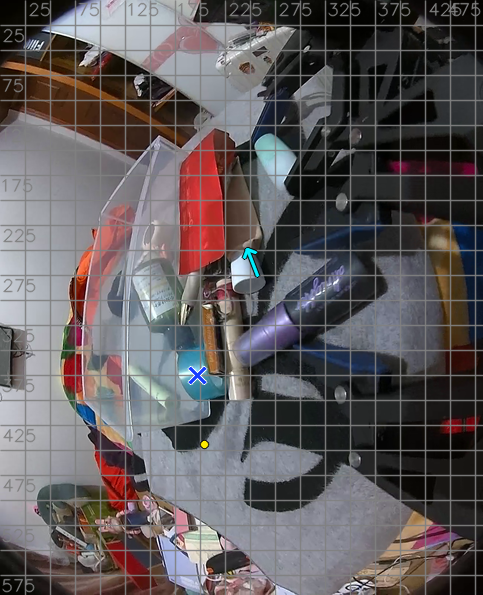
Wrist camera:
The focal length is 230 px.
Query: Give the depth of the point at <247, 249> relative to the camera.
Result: Approx. 15.0cm
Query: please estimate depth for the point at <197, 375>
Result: Approx. 13.3cm
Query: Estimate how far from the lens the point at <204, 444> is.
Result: Approx. 16.2cm
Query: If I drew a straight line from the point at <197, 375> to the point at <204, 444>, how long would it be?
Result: Approx. 8.1cm
